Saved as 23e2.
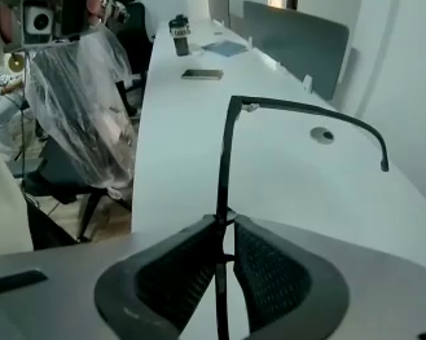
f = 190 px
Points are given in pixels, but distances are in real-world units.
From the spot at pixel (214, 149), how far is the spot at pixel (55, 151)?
About 86.6 centimetres.
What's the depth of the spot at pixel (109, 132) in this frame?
About 70.5 centimetres.
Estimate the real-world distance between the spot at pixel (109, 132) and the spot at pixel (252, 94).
About 56.0 centimetres.
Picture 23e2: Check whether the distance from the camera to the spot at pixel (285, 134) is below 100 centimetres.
Yes.
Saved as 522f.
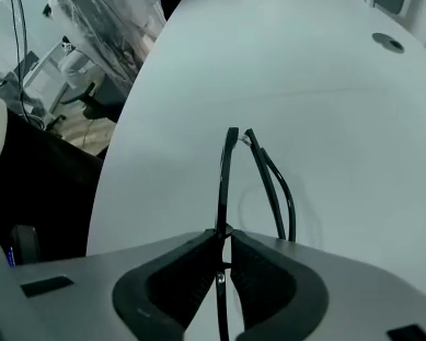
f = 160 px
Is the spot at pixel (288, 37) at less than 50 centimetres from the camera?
Yes.
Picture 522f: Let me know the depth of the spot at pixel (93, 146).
About 138.2 centimetres.
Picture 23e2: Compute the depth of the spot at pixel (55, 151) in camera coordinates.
About 83.4 centimetres.
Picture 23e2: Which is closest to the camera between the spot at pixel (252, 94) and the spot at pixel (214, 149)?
The spot at pixel (214, 149).
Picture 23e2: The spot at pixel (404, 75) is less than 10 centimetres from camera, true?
No.
